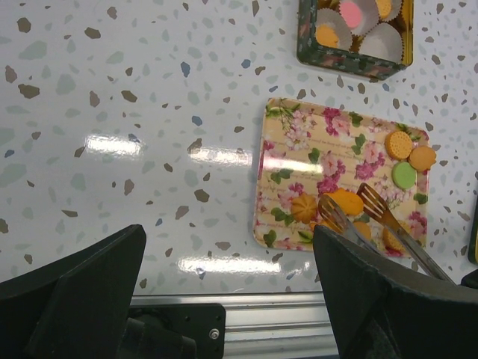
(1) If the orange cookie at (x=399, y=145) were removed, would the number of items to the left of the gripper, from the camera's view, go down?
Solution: no
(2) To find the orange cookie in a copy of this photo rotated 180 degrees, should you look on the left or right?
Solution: left
